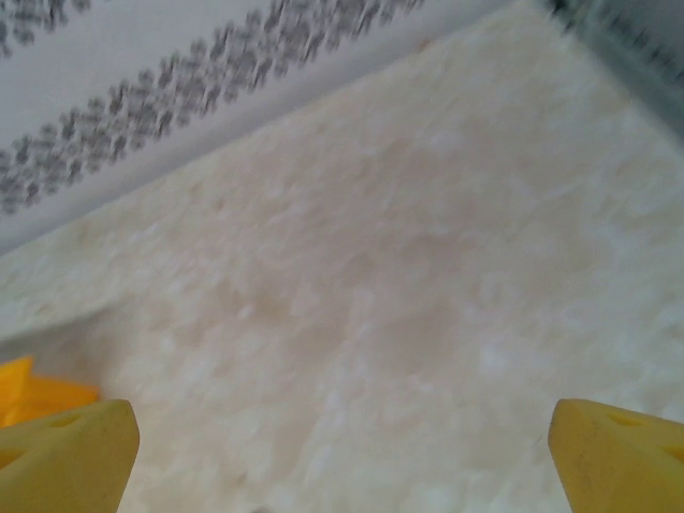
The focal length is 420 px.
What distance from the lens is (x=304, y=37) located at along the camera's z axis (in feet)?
1.36

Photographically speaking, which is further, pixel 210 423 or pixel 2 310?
pixel 2 310

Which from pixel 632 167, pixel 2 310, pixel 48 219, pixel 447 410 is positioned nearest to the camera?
pixel 447 410

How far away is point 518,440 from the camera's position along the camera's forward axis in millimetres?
255

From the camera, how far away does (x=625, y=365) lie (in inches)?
10.02

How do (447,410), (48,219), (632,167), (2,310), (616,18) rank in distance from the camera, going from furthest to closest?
1. (48,219)
2. (2,310)
3. (616,18)
4. (632,167)
5. (447,410)

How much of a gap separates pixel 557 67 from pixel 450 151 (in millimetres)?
125

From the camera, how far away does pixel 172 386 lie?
0.35 meters

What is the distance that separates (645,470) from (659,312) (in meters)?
0.25

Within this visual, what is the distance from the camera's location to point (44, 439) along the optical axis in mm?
71

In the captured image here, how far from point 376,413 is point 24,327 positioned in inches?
15.80

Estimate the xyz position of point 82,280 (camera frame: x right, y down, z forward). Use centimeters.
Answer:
(-28.2, 2.6, 45.4)

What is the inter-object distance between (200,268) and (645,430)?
1.254ft

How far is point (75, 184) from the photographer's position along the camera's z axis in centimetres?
48.2

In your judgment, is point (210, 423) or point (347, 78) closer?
point (210, 423)

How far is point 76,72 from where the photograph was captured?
38.5 cm

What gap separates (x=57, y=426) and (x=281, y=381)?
25.6cm

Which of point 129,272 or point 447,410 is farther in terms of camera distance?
point 129,272

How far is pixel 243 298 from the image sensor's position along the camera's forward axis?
37.2cm

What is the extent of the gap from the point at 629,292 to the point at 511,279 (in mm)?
73

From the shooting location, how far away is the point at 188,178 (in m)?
0.47

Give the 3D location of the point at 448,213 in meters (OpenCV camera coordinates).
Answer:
(0.087, -0.035, 0.344)

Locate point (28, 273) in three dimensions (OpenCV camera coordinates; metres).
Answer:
(-0.369, 0.020, 0.492)
